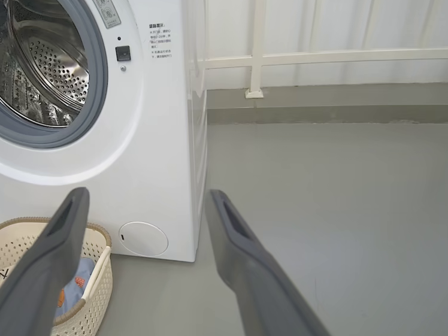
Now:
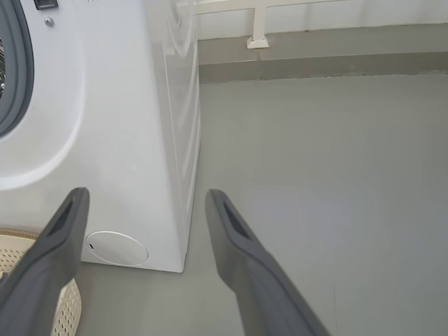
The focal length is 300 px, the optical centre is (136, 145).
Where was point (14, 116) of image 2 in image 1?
[82, 130]
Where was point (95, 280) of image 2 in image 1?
[125, 269]
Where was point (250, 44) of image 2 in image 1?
[247, 94]
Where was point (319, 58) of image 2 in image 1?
[306, 107]
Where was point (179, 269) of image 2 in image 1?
[191, 259]
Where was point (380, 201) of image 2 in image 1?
[352, 217]
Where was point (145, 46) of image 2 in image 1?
[183, 85]
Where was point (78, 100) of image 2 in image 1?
[133, 118]
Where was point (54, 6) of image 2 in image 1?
[128, 60]
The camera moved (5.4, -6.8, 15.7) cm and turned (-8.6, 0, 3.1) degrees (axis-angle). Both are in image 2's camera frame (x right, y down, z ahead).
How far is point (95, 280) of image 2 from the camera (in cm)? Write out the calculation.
Match in image 1: (125, 269)
Lens distortion: small
Corrected for the turn = (125, 269) rotated by (8.6, 0, -3.1) degrees = (131, 219)
Shift in y = 219 - 280 = -61 px
Pixels from centre = 219 - 145 = 74 px
Depth = (focal length * move down - pixels from centre * move ahead) / shift = (300 * (-6.8) - 74 * 15.7) / (-61) = (-2040 - 1161.8) / (-61) = -3201.8 / (-61) = 52.5 cm
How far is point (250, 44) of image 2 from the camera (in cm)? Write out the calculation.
Match in image 1: (247, 94)
Lens distortion: small
Corrected for the turn = (247, 94) rotated by (8.6, 0, -3.1) degrees = (247, 40)
Shift in y = 40 - 44 = -4 px, too small to triangulate
Depth: about 104.5 cm
